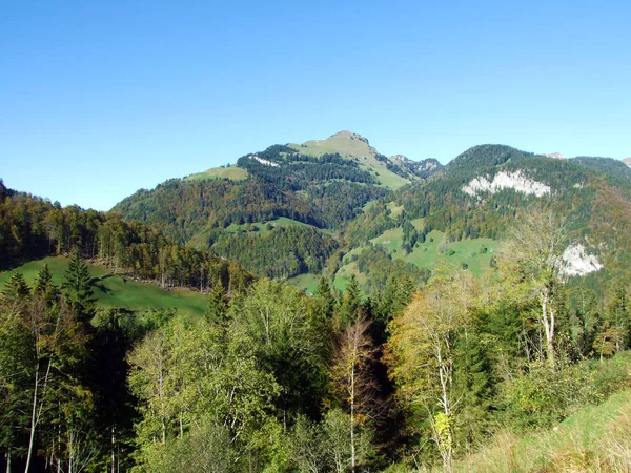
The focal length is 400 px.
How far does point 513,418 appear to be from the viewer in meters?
30.0

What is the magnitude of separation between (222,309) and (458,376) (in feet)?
147

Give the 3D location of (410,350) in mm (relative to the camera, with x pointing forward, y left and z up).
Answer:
(41562, -9840, -11797)

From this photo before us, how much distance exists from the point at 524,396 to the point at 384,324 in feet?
126

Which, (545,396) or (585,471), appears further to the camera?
(545,396)

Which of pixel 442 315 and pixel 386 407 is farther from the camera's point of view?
pixel 386 407

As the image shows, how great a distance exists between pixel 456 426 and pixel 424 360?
10536mm

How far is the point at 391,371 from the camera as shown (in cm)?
5259

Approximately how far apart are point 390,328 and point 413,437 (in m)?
15.0

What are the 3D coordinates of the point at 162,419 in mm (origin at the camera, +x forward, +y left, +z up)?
(37094, 14119, -16933)

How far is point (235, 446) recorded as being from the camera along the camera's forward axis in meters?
28.7

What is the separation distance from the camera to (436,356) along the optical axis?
40594 mm

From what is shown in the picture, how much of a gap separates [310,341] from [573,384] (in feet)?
104

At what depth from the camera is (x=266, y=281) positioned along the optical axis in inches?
2896

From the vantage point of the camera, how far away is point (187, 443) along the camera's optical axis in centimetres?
2619

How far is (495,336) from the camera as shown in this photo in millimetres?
42344

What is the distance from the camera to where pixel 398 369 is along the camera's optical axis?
45969 mm

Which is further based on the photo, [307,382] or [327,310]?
[327,310]

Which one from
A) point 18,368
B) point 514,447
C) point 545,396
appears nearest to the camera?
point 514,447

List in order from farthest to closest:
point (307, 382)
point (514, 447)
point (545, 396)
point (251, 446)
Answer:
point (307, 382) > point (251, 446) > point (545, 396) > point (514, 447)

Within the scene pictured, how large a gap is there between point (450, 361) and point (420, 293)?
1351 centimetres

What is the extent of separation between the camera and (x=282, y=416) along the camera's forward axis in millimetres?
42688

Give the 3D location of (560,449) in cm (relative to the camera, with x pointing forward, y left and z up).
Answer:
(771, -469, -408)
